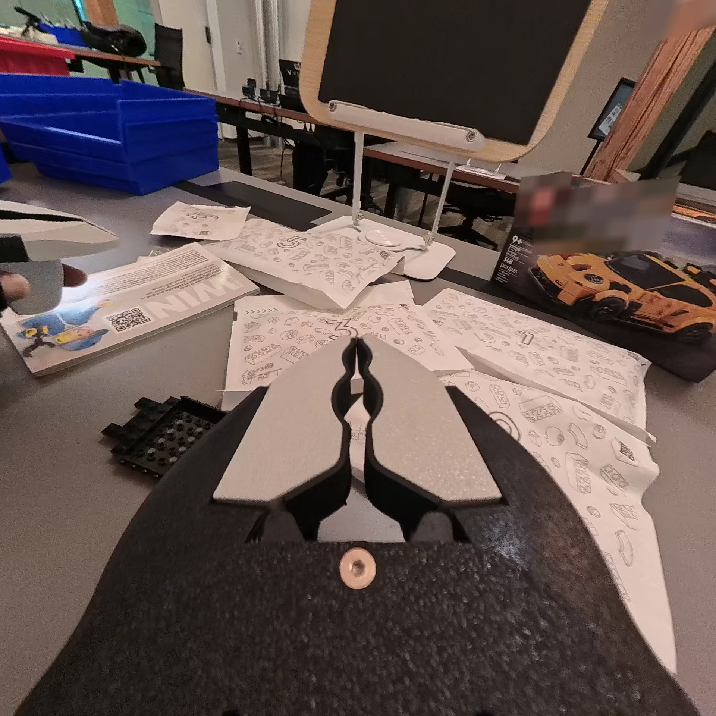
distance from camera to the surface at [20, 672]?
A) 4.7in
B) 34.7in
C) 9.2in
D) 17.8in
A
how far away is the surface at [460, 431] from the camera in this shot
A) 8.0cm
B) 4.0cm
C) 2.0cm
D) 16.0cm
A
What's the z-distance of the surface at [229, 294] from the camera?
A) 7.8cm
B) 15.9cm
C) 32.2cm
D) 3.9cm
C
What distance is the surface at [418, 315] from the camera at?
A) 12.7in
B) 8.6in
A
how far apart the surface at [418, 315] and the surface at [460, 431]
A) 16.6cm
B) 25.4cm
B
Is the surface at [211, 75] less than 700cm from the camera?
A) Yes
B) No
A
